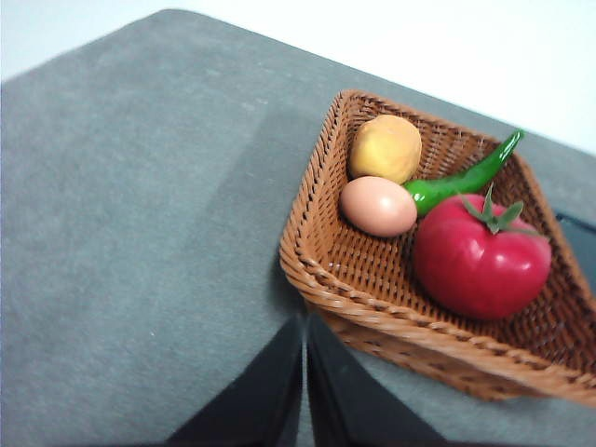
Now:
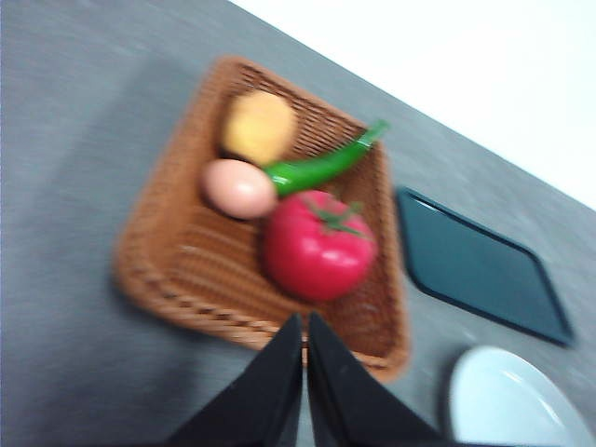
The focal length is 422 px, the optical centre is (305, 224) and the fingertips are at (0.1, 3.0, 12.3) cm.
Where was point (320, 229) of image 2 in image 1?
[482, 231]
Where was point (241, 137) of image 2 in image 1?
[373, 155]
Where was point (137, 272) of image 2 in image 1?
[307, 265]
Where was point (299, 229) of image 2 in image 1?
[458, 231]
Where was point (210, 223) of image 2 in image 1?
[352, 243]
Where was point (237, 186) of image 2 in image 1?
[379, 200]
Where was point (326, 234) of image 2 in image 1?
[490, 235]
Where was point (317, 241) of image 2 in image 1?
[481, 243]
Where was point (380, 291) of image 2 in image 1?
[569, 304]
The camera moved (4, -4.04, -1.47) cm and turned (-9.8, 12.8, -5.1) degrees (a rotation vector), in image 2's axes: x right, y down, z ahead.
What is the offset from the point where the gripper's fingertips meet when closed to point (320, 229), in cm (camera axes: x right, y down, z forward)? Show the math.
Same point in image 1: (482, 231)
Lens distortion: small
Without the rotation = (482, 231) rotated by (9.8, -12.8, 5.1) degrees = (382, 171)
Parallax in x = 382 - 320 = 62 px
Pixels from centre = 382 - 305 = 77 px
Depth = (focal length * move right - pixels from centre * move ahead) / parallax = (422 * 4 - 77 * (-1.47)) / 62 = (1688 - (-113.19)) / 62 = 1801.19 / 62 = 29.1 cm
Right of the camera = (x - centre x) * depth / focal length = (320 - 305) * 29.1 / 422 = 1.0 cm
Down from the camera = (y - centre y) * depth / focal length = (229 - 224) * 29.1 / 422 = 0.3 cm
From the fingertips = (right, down, depth) - fingertips = (1.0, 0.3, 29.1) - (0.1, 3.0, 12.3) = (0.9, -2.7, 16.8) cm
Between the fingers? no
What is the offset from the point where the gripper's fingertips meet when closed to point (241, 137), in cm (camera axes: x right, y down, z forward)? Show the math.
Same point in image 1: (373, 155)
Lens distortion: small
Without the rotation = (373, 155) rotated by (9.8, -12.8, 5.1) degrees = (288, 82)
Parallax in y = 82 - 137 = -55 px
Pixels from centre = 82 - 224 = -142 px
Depth = (focal length * move down - pixels from centre * move ahead) / parallax = (422 * (-4.04) - (-142) * (-1.47)) / (-55) = (-1704.88 - 208.74) / (-55) = -1913.62 / (-55) = 34.8 cm
Right of the camera = (x - centre x) * depth / focal length = (241 - 305) * 34.8 / 422 = -5.3 cm
Down from the camera = (y - centre y) * depth / focal length = (137 - 224) * 34.8 / 422 = -7.2 cm
From the fingertips = (right, down, depth) - fingertips = (-5.3, -7.2, 34.8) - (0.1, 3.0, 12.3) = (-5.4, -10.2, 22.5) cm
Between the fingers? no
